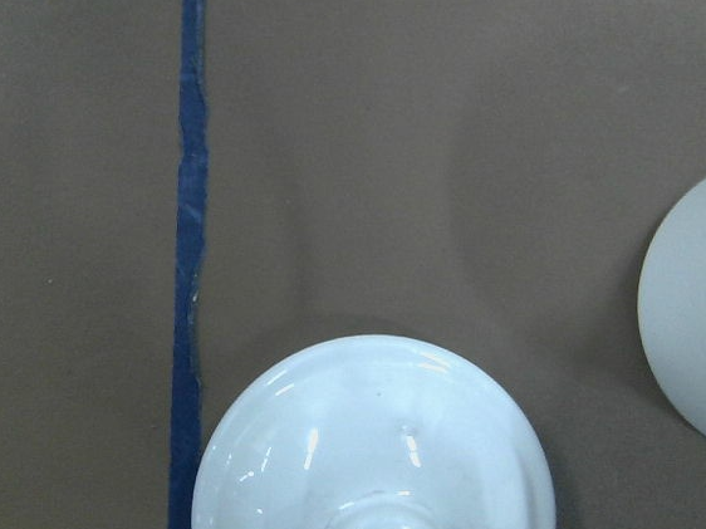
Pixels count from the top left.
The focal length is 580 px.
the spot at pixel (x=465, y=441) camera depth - 7 inches
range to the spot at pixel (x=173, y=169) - 8 inches
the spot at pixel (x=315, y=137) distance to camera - 8 inches
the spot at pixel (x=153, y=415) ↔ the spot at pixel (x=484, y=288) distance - 5 inches
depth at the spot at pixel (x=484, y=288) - 8 inches
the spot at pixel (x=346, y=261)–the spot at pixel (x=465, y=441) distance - 3 inches
